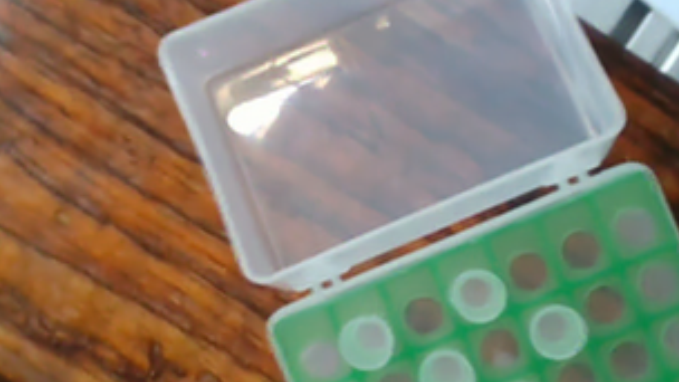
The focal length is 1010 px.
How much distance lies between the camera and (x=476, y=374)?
283mm

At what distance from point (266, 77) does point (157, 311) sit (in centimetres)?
11.7

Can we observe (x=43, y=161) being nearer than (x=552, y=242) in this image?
No

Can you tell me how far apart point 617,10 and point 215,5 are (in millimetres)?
170

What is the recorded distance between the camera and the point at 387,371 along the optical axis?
286 mm

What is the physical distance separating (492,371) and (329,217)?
0.123 meters

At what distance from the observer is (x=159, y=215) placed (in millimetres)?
439

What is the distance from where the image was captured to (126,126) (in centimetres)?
44.2

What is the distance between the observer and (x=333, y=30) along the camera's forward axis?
0.385m

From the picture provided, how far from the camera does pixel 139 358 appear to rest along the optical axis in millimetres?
437

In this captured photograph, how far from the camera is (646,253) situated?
285mm

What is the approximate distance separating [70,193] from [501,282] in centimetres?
22.9

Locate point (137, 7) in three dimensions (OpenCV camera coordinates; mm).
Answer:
(-85, -77, 444)

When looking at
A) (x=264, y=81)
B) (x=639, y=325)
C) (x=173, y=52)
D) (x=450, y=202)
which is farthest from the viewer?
(x=264, y=81)

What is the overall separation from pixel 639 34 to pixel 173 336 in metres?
0.236

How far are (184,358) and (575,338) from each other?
213mm

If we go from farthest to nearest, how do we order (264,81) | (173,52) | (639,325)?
(264,81) > (173,52) > (639,325)

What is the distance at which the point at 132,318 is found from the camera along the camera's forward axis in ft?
1.438

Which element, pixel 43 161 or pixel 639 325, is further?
pixel 43 161

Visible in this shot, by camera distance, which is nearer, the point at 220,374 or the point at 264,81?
the point at 264,81

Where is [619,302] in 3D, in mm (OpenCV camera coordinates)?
(81, 32, 285)

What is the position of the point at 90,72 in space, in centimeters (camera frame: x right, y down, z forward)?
(-10.5, -5.0, 44.5)

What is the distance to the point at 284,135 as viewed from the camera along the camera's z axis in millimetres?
383
